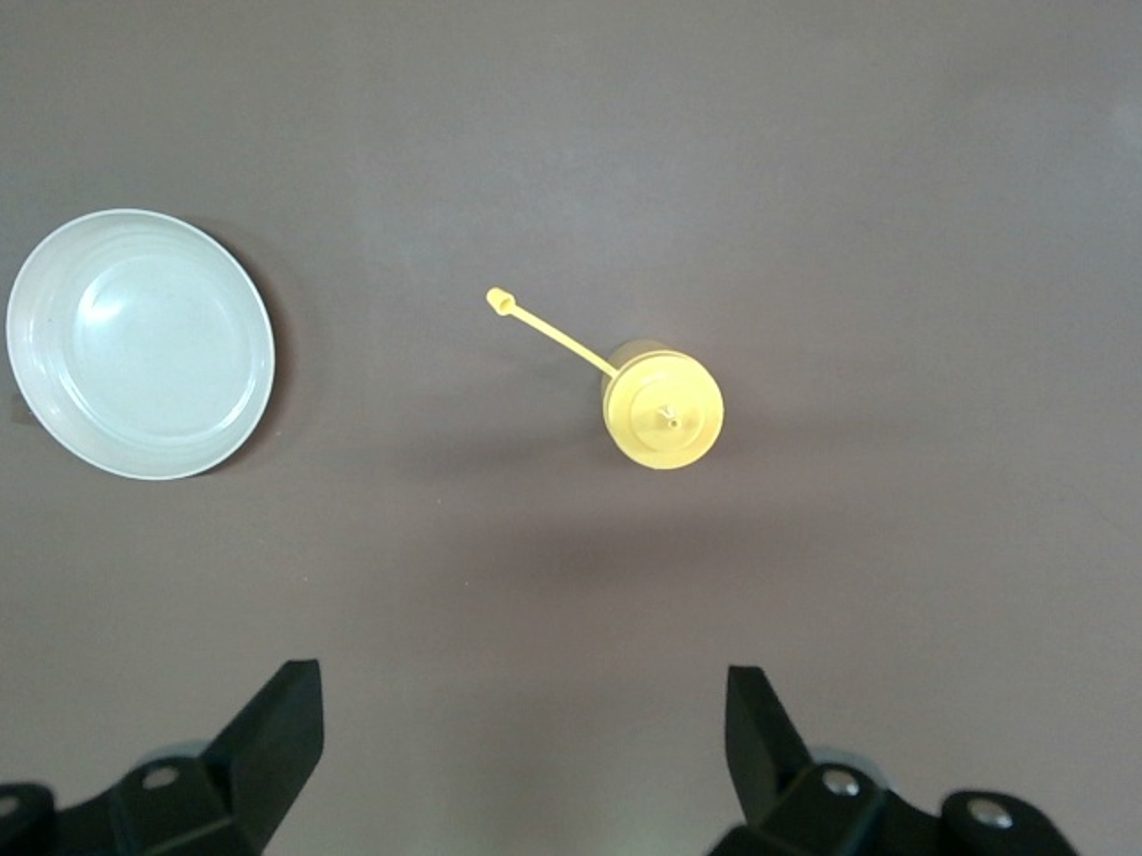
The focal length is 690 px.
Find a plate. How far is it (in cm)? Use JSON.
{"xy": [140, 337], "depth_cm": 52.1}
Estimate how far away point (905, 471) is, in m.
0.531
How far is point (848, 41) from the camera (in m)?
0.479
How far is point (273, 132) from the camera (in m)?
0.498
